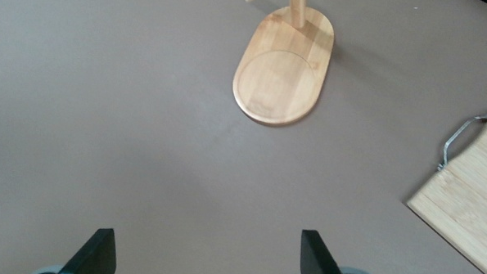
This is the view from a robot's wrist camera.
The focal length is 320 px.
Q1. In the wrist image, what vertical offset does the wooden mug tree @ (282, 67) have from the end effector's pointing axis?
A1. 128 mm up

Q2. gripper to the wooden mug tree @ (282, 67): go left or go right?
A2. Right

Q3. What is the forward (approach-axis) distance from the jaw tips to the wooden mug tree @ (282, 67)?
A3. Approx. 355 mm

